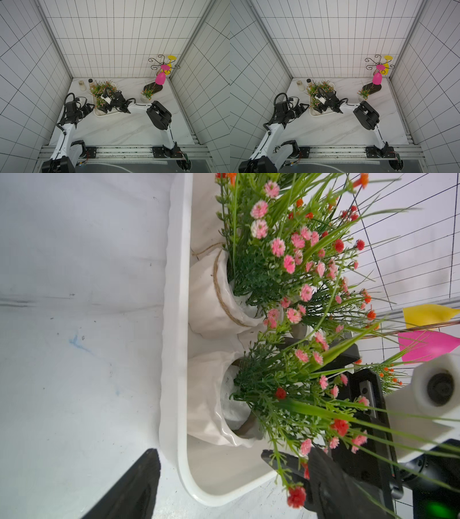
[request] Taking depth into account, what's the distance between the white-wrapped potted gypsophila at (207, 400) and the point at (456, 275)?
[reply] Somewhere around 840 millimeters.
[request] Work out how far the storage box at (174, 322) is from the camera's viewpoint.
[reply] Somewhere near 155 millimeters.
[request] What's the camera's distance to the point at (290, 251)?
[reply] Looks like 160 millimeters.
